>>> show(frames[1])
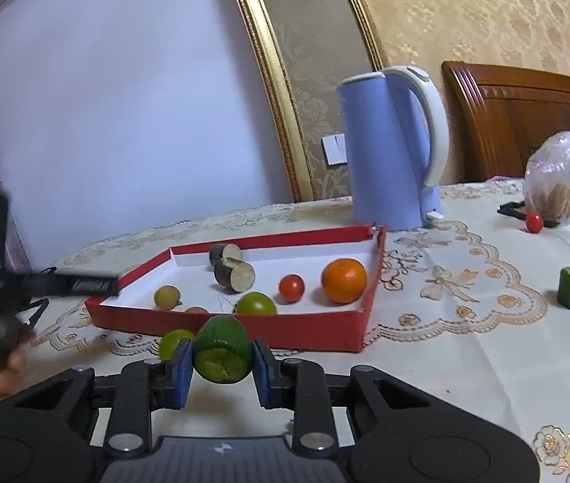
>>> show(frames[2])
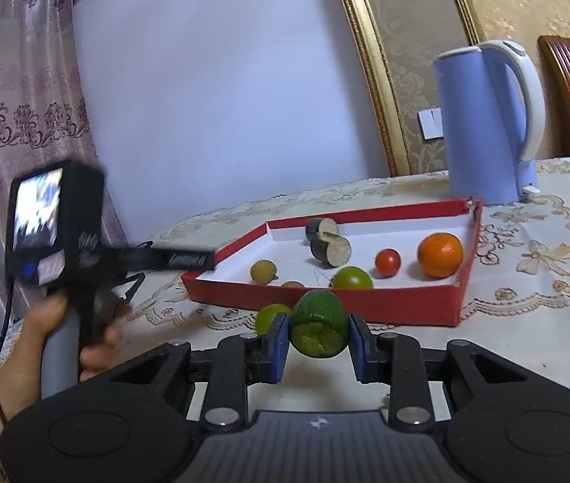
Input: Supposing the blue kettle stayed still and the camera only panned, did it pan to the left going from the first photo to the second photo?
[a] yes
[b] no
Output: [a] yes
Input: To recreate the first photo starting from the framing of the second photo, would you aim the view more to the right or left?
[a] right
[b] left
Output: [a] right
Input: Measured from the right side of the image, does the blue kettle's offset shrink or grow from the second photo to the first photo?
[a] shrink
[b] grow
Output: [b] grow
